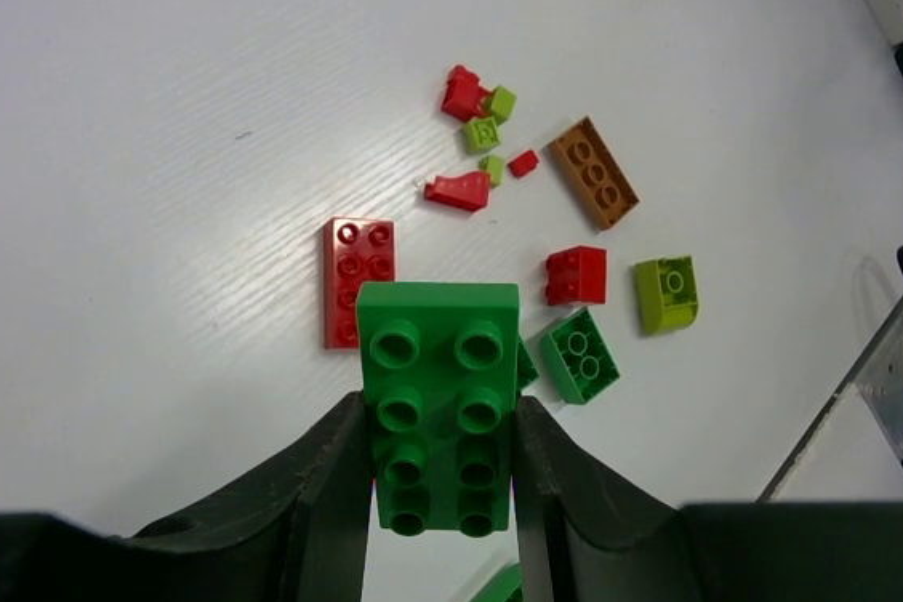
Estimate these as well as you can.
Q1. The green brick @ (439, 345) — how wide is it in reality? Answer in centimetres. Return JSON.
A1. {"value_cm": 3.1}

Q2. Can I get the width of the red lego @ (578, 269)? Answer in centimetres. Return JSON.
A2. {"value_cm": 3.4}

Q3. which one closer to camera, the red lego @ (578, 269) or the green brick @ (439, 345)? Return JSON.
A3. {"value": "green brick"}

